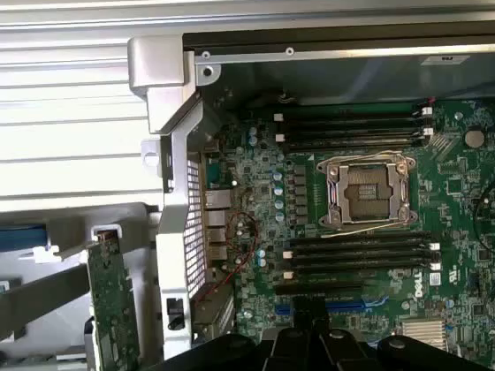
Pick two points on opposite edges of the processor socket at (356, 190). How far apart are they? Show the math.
Actual size ≈ 8.2 cm
Endpoints: (328, 193), (408, 186)
Apparent size = √((408 - 328)² + (193 - 186)²) = 80 px
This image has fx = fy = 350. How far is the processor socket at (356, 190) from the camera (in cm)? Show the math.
Depth = focal length · actual size / apparent size = 350 · 8.2 / 80 = 35.9 cm
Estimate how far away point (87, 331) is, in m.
0.302
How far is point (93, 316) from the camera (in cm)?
29.6
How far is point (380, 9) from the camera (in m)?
0.365
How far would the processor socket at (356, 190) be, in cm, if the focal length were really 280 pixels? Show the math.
Depth = focal length · actual size / apparent size = 280 · 8.2 / 80 = 28.7 cm
